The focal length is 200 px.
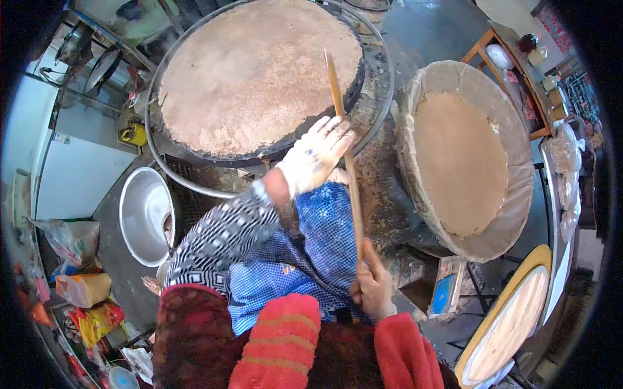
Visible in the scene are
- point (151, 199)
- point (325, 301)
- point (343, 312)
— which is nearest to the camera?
point (343, 312)

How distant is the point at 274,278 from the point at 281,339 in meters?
0.311

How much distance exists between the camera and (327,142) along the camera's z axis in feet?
1.122

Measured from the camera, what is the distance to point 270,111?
0.427m

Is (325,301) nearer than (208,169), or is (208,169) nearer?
(325,301)

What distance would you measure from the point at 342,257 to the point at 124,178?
5.293 feet

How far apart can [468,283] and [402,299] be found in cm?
56.0

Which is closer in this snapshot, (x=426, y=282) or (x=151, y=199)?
(x=151, y=199)

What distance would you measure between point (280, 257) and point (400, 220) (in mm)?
684

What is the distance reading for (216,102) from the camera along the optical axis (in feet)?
1.440

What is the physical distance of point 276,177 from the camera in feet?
1.082

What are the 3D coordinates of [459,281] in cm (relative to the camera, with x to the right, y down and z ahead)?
(59.8, 34.7, 54.2)

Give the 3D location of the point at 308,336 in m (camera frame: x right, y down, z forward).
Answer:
(0.003, 0.141, 0.159)

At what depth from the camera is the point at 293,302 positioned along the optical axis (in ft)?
0.674

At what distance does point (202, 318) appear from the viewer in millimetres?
178

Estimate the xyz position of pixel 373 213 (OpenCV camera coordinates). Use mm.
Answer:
(329, 99, 924)

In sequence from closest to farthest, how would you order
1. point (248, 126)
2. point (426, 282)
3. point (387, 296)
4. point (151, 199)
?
point (387, 296), point (248, 126), point (151, 199), point (426, 282)

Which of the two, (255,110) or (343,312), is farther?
(255,110)

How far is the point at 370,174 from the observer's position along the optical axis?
0.929 m

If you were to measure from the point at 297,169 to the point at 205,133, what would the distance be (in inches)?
10.89

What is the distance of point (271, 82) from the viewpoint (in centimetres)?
43.3

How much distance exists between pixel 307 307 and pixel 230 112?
443mm

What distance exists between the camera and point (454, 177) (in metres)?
0.625
